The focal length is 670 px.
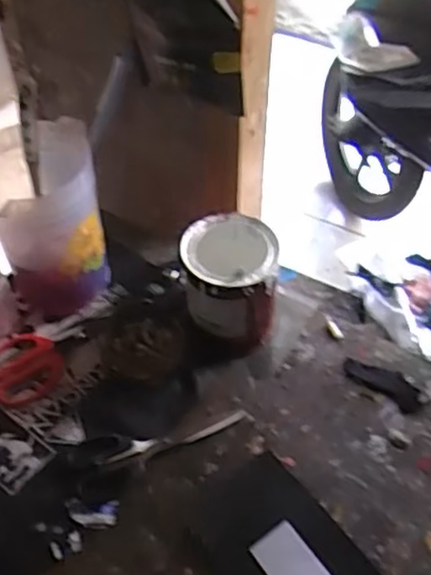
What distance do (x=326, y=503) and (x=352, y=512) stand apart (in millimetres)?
28

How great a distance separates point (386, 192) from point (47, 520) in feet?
4.183

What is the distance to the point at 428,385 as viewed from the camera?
786 mm

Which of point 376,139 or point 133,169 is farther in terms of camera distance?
point 376,139

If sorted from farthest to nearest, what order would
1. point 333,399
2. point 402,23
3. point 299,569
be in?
point 402,23, point 333,399, point 299,569

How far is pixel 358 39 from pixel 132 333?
0.783 meters

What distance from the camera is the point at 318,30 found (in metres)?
2.343

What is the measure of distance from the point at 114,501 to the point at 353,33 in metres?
0.980

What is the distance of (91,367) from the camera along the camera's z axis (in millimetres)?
807

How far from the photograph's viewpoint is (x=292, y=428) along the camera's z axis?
76.5 cm

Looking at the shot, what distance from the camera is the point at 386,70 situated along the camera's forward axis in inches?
46.39

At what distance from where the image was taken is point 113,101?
0.822m

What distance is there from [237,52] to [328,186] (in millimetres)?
1251

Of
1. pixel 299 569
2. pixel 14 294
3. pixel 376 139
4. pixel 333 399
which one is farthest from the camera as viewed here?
pixel 376 139

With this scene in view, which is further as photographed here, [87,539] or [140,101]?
[140,101]

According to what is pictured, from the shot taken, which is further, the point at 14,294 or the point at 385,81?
the point at 385,81

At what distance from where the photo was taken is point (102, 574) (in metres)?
0.666

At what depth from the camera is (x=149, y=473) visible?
722 millimetres

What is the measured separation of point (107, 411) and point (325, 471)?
0.254 meters

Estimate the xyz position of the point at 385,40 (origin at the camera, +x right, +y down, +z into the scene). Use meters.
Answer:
(0.294, -0.428, 1.146)

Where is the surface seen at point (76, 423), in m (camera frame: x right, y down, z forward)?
(-0.158, 0.155, 0.766)

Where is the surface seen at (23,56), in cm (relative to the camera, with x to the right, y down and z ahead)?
(-26.0, -31.4, 91.3)

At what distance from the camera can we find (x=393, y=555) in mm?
674
